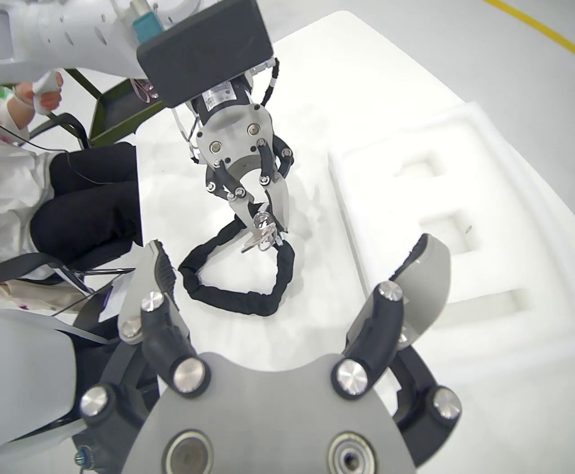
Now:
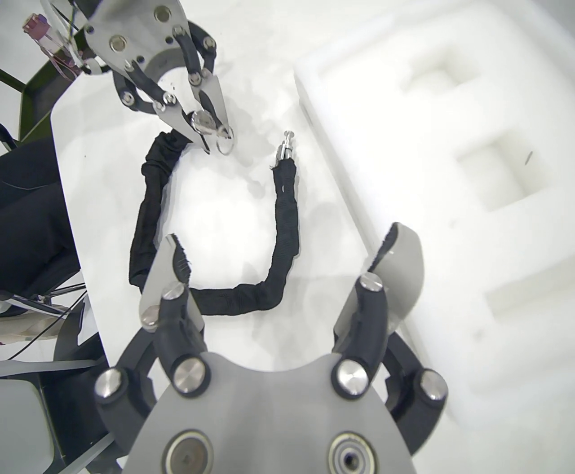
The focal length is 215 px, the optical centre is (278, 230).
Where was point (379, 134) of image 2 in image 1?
[375, 200]
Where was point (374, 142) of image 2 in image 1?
[371, 204]
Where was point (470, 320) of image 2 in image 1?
hidden
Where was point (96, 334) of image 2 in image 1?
[118, 315]
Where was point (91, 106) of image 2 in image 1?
[173, 135]
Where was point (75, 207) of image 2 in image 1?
[147, 207]
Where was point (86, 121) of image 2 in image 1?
[167, 145]
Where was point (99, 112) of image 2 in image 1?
[179, 141]
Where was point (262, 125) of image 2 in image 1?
[300, 177]
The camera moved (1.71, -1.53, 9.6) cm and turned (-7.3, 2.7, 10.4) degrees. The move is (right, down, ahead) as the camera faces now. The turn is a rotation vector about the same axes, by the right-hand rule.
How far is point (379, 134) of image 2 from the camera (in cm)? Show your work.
Match in image 1: (375, 200)
Lens distortion: small
Corrected for the turn = (375, 200) rotated by (7.3, -2.7, -10.4) degrees = (356, 156)
Parallax in x = 356 - 379 = -23 px
Pixels from centre = 356 - 278 = 78 px
Depth = (focal length · move right - pixels from centre · move ahead) / parallax = (215 · 1.71 - 78 · 9.6) / (-23) = (367.65 - 748.8) / (-23) = -381.15 / (-23) = 16.6 cm
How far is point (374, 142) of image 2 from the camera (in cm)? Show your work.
Match in image 1: (371, 204)
Lens distortion: small
Corrected for the turn = (371, 204) rotated by (7.3, -2.7, -10.4) degrees = (353, 161)
Parallax in x = 353 - 374 = -21 px
Pixels from centre = 353 - 278 = 75 px
Depth = (focal length · move right - pixels from centre · move ahead) / parallax = (215 · 1.71 - 75 · 9.6) / (-21) = (367.65 - 720) / (-21) = -352.35 / (-21) = 16.8 cm
